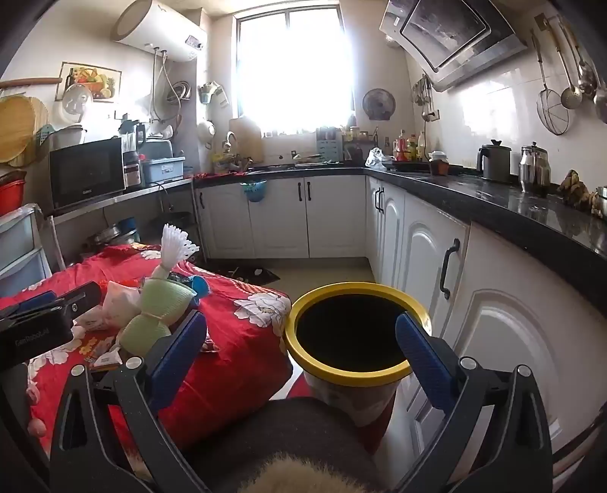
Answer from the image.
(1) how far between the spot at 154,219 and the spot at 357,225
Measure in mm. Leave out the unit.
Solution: 1503
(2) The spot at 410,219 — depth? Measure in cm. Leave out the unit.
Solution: 64.9
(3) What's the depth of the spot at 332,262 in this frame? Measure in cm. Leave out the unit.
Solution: 172.1
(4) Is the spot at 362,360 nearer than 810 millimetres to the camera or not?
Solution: Yes
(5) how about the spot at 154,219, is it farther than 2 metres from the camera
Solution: No
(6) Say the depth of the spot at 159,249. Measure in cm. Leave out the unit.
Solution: 68.3
